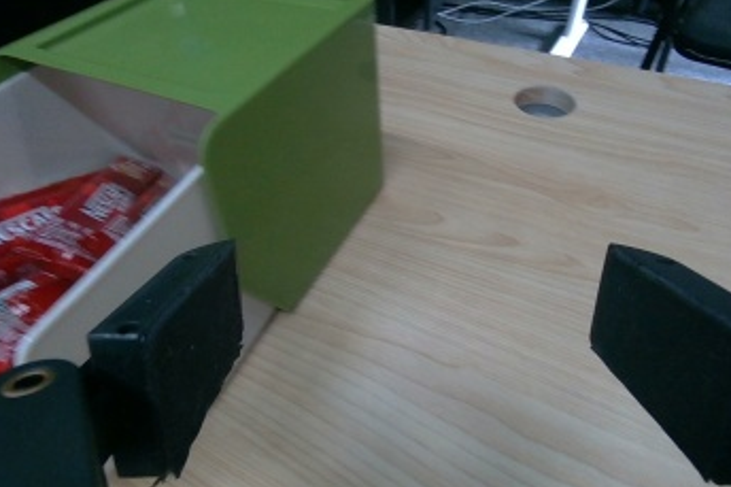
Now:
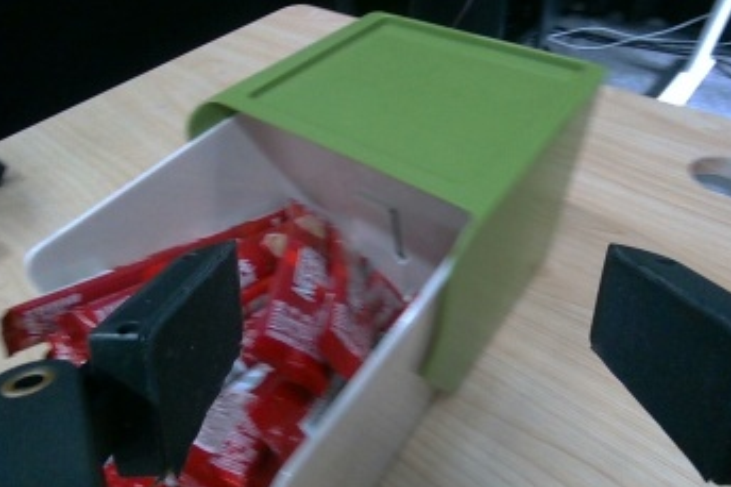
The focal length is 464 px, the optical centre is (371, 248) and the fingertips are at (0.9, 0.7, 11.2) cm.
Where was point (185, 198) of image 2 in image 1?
out of view
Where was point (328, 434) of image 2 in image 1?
[76, 302]
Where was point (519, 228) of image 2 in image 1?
[304, 140]
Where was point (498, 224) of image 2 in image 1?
[255, 125]
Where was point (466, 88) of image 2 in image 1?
[249, 22]
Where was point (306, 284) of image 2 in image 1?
[99, 208]
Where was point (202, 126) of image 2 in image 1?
out of view
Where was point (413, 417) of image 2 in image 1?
[250, 334]
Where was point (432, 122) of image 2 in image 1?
[208, 51]
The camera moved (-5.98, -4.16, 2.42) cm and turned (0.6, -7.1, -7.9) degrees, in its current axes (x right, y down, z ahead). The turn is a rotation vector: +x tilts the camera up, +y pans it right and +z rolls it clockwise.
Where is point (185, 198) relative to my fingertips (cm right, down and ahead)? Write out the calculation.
Same point in image 1: out of view, so can't triangulate
Depth ~ 21.8 cm
Right of the camera = (x - centre x) * depth / focal length = (185 - 371) * 21.8 / 464 = -8.7 cm
Down from the camera = (y - centre y) * depth / focal length = (198 - 248) * 21.8 / 464 = -2.3 cm
Offset = (right, down, depth) - fingertips = (-8.7, -2.3, 21.8) - (0.9, 0.7, 11.2) = (-9.6, -3.0, 10.6) cm
Between the fingers? no
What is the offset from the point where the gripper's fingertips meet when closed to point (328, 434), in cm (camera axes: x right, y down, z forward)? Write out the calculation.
Same point in image 1: (76, 302)
Lens distortion: small
With the camera's turn undone = (76, 302) rotated by (-0.6, 7.1, 7.9) degrees = (146, 269)
Parallax in x = 146 - 328 = -182 px
Pixels from centre = 146 - 371 = -225 px
Depth = (focal length * move right - pixels from centre * move ahead) / parallax = (464 * (-5.98) - (-225) * 2.42) / (-182) = (-2774.72 - (-544.5)) / (-182) = -2230.22 / (-182) = 12.3 cm
Right of the camera = (x - centre x) * depth / focal length = (328 - 371) * 12.3 / 464 = -1.1 cm
Down from the camera = (y - centre y) * depth / focal length = (434 - 248) * 12.3 / 464 = 4.9 cm
Offset = (right, down, depth) - fingertips = (-1.1, 4.9, 12.3) - (0.9, 0.7, 11.2) = (-2.0, 4.2, 1.1) cm
Between the fingers? no
